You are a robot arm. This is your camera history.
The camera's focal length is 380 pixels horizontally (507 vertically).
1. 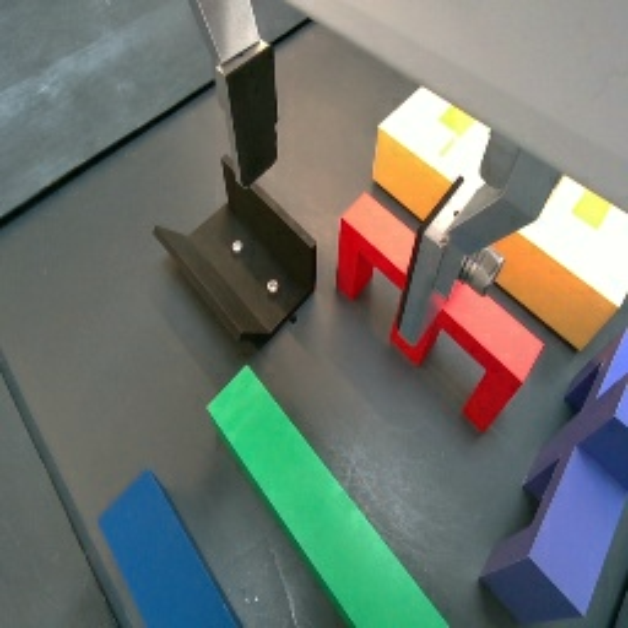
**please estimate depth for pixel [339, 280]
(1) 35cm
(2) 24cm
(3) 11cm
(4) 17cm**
1

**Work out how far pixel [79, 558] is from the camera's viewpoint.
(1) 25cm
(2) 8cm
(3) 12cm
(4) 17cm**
1

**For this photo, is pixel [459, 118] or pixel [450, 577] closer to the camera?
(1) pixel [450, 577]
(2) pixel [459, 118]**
1

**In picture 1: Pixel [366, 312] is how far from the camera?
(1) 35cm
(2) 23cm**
1

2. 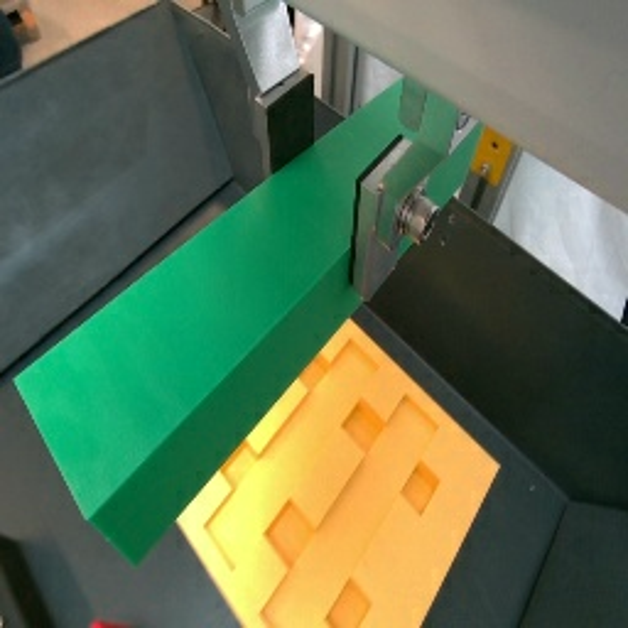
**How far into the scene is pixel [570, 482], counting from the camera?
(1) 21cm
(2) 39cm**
2

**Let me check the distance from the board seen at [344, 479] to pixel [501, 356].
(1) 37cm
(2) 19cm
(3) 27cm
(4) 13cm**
2

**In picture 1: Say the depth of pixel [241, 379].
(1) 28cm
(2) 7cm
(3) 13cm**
1

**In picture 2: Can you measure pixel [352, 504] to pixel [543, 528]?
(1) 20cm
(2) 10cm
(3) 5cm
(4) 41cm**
1

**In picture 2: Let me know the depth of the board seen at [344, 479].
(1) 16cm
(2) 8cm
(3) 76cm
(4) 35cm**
4

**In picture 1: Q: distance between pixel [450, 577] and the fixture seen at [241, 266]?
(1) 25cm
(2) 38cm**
1

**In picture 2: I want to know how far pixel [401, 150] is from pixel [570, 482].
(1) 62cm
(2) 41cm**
2

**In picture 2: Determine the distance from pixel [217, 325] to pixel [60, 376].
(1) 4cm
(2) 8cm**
1

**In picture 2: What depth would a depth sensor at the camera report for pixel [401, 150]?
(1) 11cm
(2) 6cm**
1

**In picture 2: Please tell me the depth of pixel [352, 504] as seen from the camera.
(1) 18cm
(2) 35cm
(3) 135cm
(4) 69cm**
2

